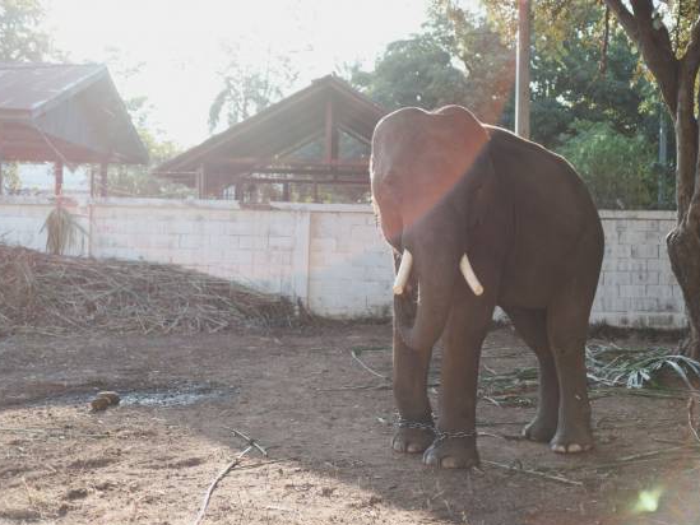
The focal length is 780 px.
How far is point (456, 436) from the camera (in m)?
4.328
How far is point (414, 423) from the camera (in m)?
4.754
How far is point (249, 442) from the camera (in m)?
4.930
